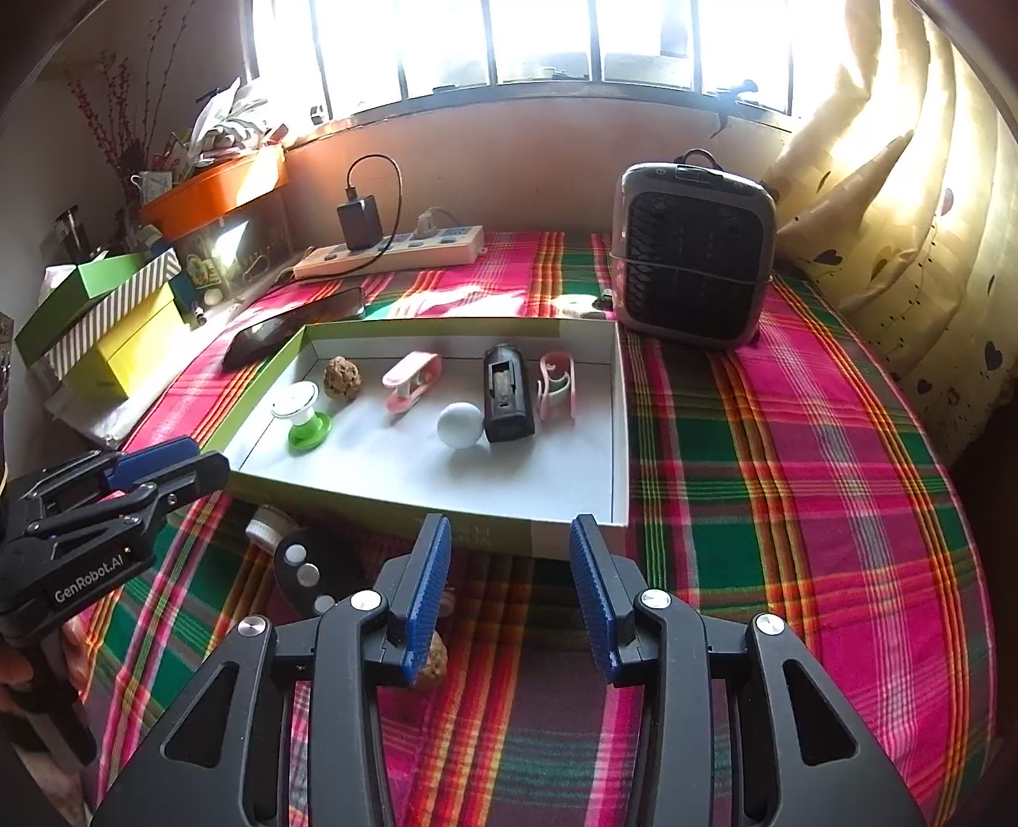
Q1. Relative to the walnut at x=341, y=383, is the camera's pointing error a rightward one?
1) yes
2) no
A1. 1

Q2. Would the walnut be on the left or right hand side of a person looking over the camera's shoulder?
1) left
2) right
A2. 1

